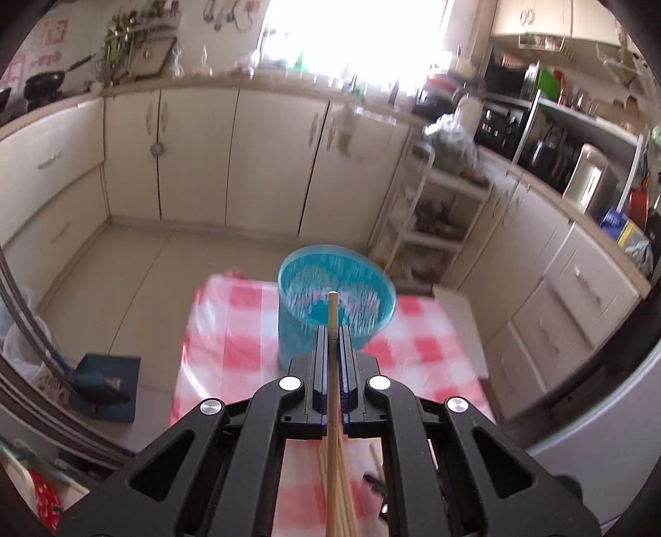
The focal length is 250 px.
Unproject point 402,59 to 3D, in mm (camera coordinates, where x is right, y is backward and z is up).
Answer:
(474, -1177, 1347)

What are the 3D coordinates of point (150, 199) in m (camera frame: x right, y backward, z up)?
(-0.902, -1.024, 0.351)

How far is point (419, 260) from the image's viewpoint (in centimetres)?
119.1

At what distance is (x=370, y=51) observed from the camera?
1.15 m

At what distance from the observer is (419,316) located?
50.5 cm

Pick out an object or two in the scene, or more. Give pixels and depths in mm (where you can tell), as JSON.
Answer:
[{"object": "blue lattice basket", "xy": [337, 285]}, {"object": "blue dustpan", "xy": [103, 384]}, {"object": "white shelf rack", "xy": [434, 215], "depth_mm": 1068}]

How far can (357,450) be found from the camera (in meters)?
0.28

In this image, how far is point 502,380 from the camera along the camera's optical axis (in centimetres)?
74.2

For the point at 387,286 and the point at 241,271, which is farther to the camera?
the point at 241,271

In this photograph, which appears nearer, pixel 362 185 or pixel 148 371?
pixel 148 371

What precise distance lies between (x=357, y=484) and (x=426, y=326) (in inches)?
13.30

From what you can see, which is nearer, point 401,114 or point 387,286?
point 387,286

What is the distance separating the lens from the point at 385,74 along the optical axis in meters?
1.25

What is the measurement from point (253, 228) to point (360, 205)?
0.54 meters

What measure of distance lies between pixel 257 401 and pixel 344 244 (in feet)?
4.22

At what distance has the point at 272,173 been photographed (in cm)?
105.2

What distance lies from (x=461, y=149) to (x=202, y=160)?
107.2 cm

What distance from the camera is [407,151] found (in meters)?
1.01
